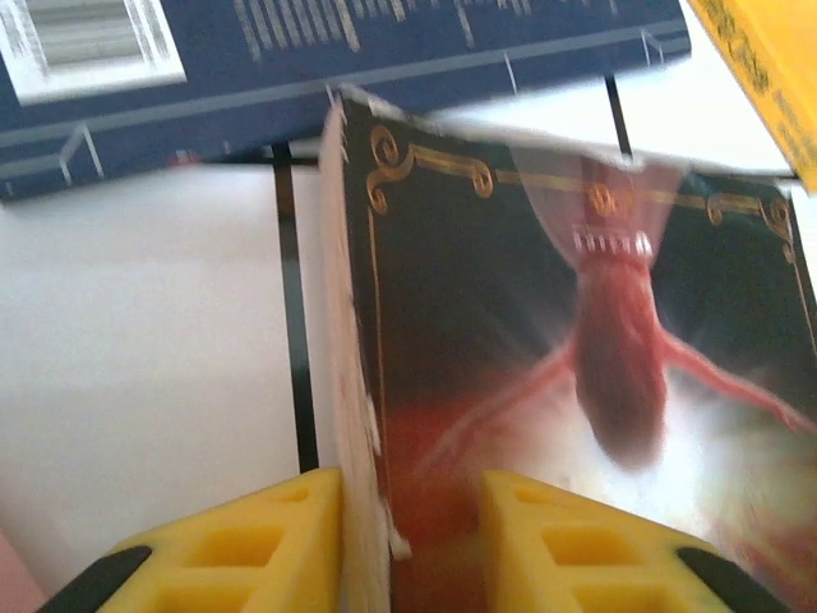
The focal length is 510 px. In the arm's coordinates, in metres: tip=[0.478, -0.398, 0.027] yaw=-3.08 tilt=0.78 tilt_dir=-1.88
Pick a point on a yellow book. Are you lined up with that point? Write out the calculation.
Yellow book: at (761, 37)
Where the gripper would land if it went straight down: (413, 493)
Offset right in the picture ~ 0.117 m
Offset up in the picture ~ 0.134 m
Picture right, in the arm's axes = (cos(yaw), sin(yaw)) = (cos(-3.08), sin(-3.08)) = (-0.998, -0.062)
Picture up, in the arm's axes = (-sin(yaw), cos(yaw)) = (0.062, -0.998)
Move = offset right * picture right + offset up * picture up = 0.117 * (-0.998, -0.062) + 0.134 * (0.062, -0.998) = (-0.108, -0.141) m
Target = tip + move = (0.478, -0.398) + (-0.108, -0.141) = (0.370, -0.539) m
Length of the move = sqrt((-0.108)**2 + (-0.141)**2) = 0.178 m
Lined up (within 0.02 m)? 0.178 >= 0.02, so no
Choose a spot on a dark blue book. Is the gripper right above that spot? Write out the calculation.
Dark blue book: at (120, 88)
Where the gripper would land if it went straight down: (413, 493)
Offset right in the picture ~ -0.059 m
Offset up in the picture ~ 0.074 m
Picture right, in the arm's axes = (cos(yaw), sin(yaw)) = (cos(-3.08), sin(-3.08)) = (-0.998, -0.062)
Picture up, in the arm's axes = (-sin(yaw), cos(yaw)) = (0.062, -0.998)
Move = offset right * picture right + offset up * picture up = -0.059 * (-0.998, -0.062) + 0.074 * (0.062, -0.998) = (0.063, -0.070) m
Target = tip + move = (0.478, -0.398) + (0.063, -0.070) = (0.541, -0.468) m
Length of the move = sqrt(0.063**2 + (-0.070)**2) = 0.094 m
Lined up (within 0.02 m)? 0.094 >= 0.02, so no
